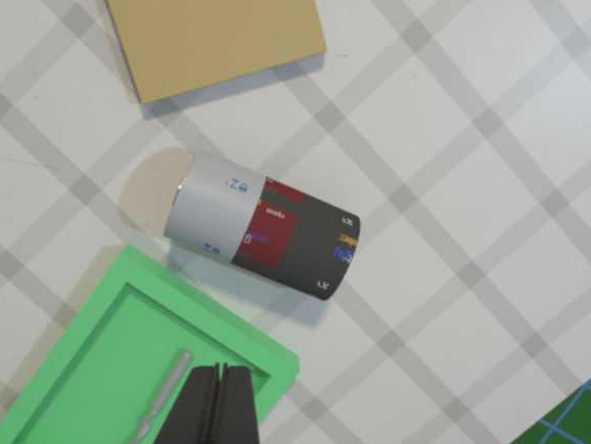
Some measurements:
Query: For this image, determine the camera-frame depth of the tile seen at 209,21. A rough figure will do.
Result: 7 inches
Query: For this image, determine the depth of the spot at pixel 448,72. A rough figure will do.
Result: 8 inches
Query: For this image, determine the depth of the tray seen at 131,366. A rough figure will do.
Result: 9 inches
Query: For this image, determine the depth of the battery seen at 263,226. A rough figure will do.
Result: 7 inches
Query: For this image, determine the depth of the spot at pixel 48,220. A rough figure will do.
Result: 8 inches
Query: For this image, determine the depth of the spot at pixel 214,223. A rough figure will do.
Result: 7 inches
